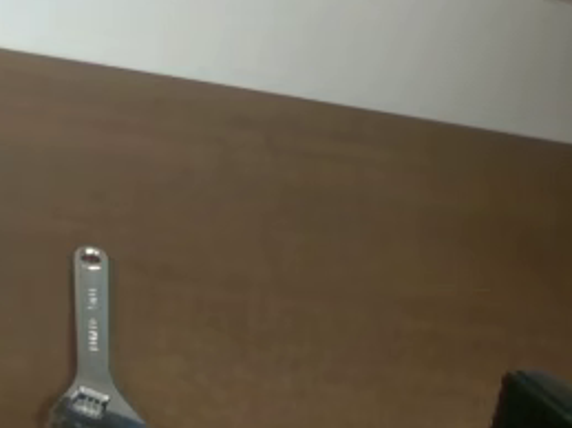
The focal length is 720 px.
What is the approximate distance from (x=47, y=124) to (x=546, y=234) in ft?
1.177

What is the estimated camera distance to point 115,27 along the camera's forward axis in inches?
22.76

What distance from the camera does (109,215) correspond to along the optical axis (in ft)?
1.376

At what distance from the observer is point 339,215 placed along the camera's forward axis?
0.491 m

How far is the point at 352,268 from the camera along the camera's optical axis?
1.463ft

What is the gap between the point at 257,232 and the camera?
45.0 cm

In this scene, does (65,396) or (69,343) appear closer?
(65,396)

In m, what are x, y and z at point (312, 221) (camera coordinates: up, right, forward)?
(-0.004, 0.015, 0.477)

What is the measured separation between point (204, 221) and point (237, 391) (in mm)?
133

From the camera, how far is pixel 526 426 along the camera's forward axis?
9.7 cm

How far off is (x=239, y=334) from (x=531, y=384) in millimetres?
281

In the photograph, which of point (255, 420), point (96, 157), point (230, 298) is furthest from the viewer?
point (96, 157)

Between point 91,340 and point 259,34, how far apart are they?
0.350 metres

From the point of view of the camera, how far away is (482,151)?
0.640 meters

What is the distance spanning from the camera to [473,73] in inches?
25.61

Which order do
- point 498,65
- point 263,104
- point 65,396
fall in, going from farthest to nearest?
1. point 498,65
2. point 263,104
3. point 65,396

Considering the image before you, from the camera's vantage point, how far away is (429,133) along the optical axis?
25.36 inches

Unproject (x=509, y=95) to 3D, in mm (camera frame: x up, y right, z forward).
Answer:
(105, 191, 668)

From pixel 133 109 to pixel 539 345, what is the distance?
1.034ft

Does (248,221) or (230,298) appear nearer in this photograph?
(230,298)

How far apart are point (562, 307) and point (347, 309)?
0.471 feet

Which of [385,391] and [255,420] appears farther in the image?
[385,391]

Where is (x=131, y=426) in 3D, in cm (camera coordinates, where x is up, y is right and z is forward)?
(-8.6, -6.3, 29.2)
